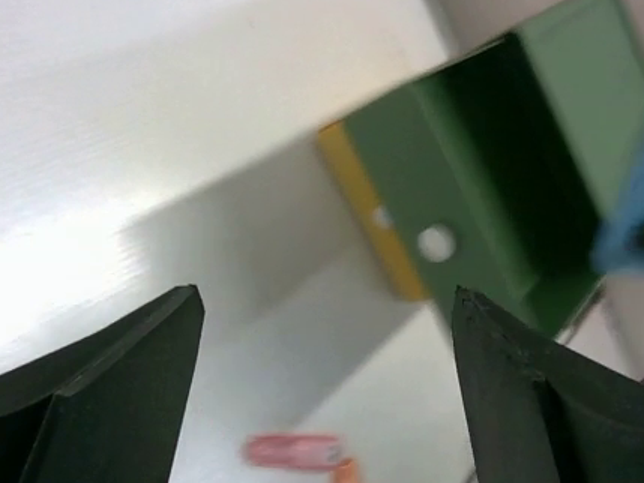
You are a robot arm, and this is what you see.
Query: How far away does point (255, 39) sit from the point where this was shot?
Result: 52.5 cm
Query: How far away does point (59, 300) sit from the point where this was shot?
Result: 38.2 cm
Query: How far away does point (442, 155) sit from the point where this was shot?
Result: 32.3 cm
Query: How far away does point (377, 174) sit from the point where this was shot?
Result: 35.7 cm
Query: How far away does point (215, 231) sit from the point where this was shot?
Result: 46.2 cm
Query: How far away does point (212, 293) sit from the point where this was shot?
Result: 45.0 cm
